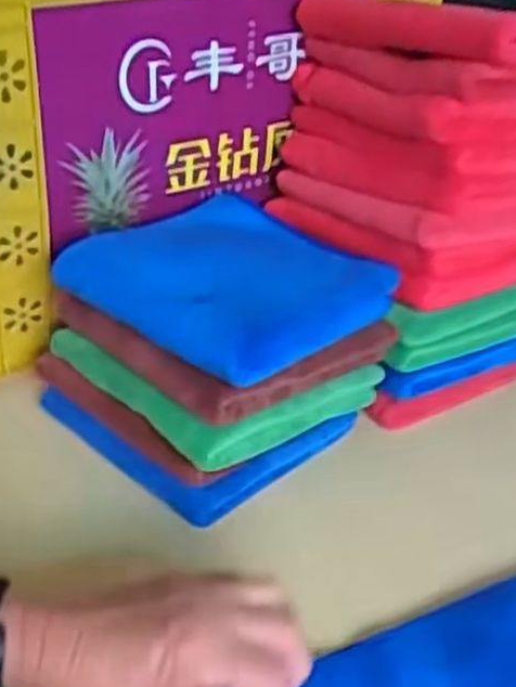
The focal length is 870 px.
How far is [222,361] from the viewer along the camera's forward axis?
0.499m

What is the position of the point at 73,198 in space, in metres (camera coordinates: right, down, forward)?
(-0.138, -0.107, 0.653)

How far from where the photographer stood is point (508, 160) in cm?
66.0

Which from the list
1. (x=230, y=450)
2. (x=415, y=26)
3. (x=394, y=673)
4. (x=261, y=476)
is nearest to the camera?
(x=394, y=673)

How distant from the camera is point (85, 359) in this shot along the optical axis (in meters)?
0.609

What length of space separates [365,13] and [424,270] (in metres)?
0.218

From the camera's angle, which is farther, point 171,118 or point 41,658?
point 171,118

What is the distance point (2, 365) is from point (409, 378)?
32.2 centimetres

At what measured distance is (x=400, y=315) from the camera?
64.0 centimetres

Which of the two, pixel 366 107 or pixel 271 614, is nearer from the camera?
pixel 271 614

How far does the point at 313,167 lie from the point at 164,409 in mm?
272

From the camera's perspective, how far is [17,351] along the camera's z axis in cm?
70.0

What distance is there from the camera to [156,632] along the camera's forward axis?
0.396 m

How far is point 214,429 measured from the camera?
0.522 metres

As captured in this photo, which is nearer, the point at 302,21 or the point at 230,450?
the point at 230,450

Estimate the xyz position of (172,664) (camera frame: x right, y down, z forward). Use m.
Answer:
(-0.039, 0.146, 0.386)

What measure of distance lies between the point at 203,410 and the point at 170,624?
15.6 centimetres

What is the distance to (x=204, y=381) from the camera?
20.37 inches

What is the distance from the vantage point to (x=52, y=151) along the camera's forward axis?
62.9cm

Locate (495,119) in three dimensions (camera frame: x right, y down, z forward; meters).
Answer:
(0.171, -0.160, 0.638)

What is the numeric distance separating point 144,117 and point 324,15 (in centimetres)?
16.3

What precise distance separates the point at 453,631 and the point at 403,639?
0.093ft

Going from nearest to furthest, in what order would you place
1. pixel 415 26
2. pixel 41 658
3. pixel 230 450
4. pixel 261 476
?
pixel 41 658
pixel 230 450
pixel 261 476
pixel 415 26
